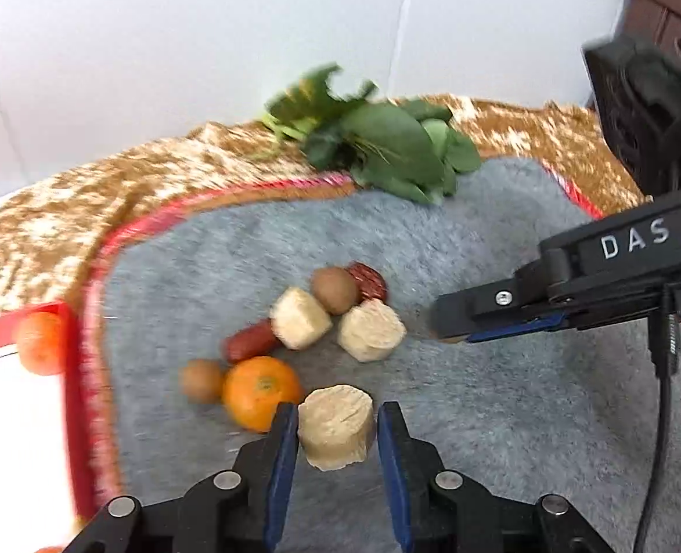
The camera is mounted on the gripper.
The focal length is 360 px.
Prompt: Depth-wise, the point at x=288, y=259 or the point at x=497, y=382: which comes first?
Response: the point at x=497, y=382

Prompt: Depth-wise, the point at x=614, y=420 or the point at x=327, y=400: which comes first?
Response: the point at x=327, y=400

Prompt: Depth-wise, the point at x=399, y=110 or the point at x=289, y=65: which comes first?
Response: the point at x=399, y=110

Prompt: What's the z-distance of the point at x=606, y=355 from the camera?
Response: approx. 17.5cm

